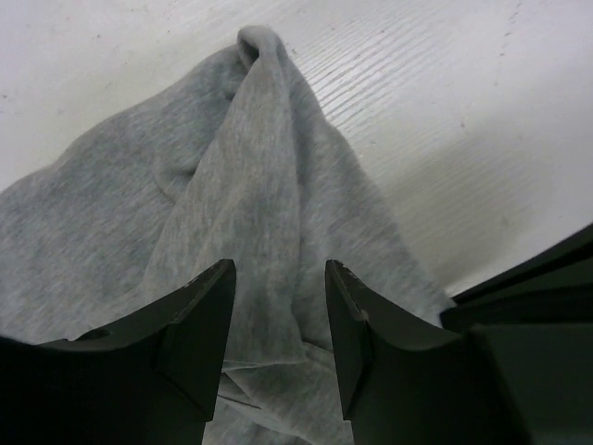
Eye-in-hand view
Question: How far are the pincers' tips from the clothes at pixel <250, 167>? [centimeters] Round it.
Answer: 5 centimetres away.

